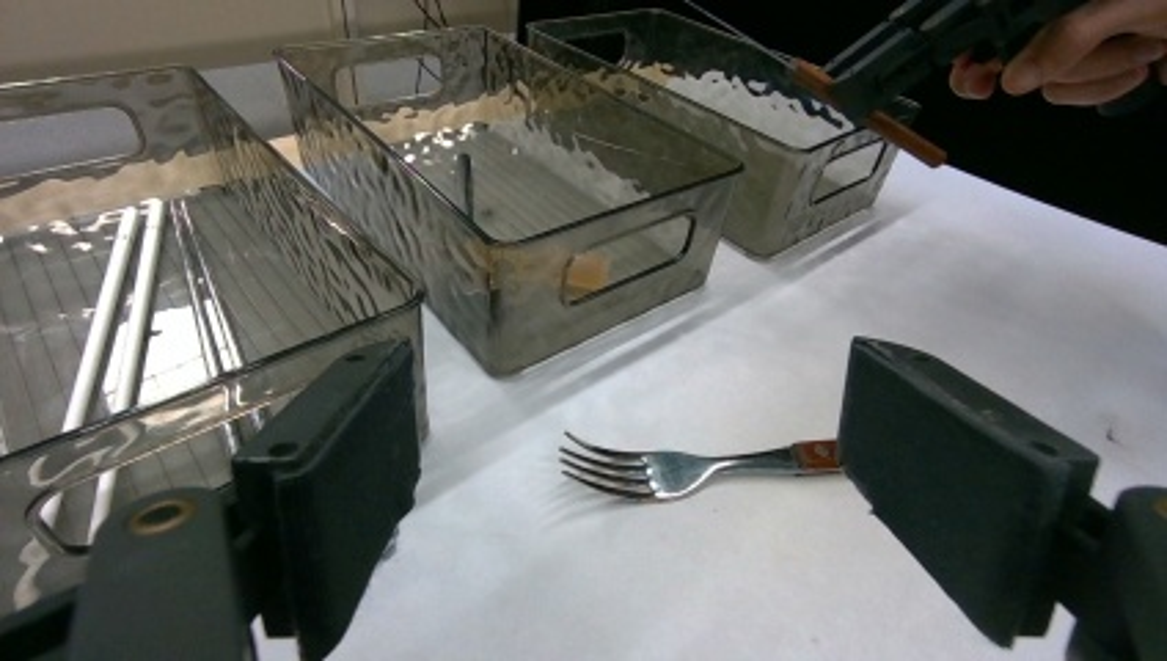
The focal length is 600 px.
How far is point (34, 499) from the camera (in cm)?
14.9
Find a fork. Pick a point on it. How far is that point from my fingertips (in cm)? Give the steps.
Where the fingertips would meet: at (634, 371), depth ~ 11.4 cm
Fork: at (661, 475), depth ~ 24.9 cm
Ahead = object depth - fingertip depth = 24.9 - 11.4 = 13.5 cm
Right of the fingertips ~ 2.3 cm
Down from the fingertips ~ 5.2 cm
Straight-line distance = sqrt(ahead**2 + right**2 + down**2) = sqrt(13.5**2 + 2.3**2 + 5.2**2) = 14.6 cm
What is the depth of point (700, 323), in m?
0.33
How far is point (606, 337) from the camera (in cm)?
31.2
